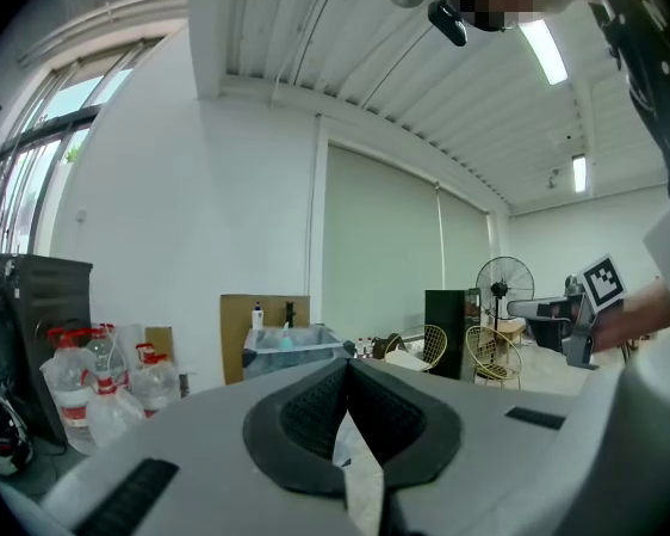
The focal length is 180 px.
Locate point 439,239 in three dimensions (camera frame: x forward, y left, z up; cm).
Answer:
(232.3, -148.8, 41.5)

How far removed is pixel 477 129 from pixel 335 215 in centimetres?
212.9

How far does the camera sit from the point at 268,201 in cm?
128.6

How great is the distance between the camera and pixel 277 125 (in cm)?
134.1

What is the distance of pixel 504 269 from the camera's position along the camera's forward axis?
5.818 ft

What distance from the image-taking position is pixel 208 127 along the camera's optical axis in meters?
1.101

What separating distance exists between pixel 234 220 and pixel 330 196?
91.2cm

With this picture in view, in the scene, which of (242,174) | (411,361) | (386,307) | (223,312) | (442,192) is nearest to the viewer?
(223,312)

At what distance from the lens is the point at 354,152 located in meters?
1.852

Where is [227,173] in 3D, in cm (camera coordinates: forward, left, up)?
(116.9, 82.1, 71.1)

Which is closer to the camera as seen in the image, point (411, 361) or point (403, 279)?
point (411, 361)

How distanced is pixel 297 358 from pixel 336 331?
2.948 feet

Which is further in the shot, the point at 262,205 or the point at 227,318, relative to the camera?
the point at 262,205

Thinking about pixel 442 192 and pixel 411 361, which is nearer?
pixel 411 361

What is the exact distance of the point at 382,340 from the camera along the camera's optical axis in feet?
5.291

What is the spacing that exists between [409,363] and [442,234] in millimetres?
1931

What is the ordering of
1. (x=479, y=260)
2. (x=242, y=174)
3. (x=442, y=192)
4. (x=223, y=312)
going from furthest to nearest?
(x=479, y=260) > (x=442, y=192) > (x=242, y=174) > (x=223, y=312)

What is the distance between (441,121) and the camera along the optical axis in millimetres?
1555

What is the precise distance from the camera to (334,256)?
1.642 m

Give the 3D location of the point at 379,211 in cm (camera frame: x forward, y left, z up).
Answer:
(190.7, -49.2, 62.5)

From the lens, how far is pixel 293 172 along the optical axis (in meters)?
1.379

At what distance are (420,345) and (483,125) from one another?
2792 mm

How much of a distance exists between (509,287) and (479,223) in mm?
1865
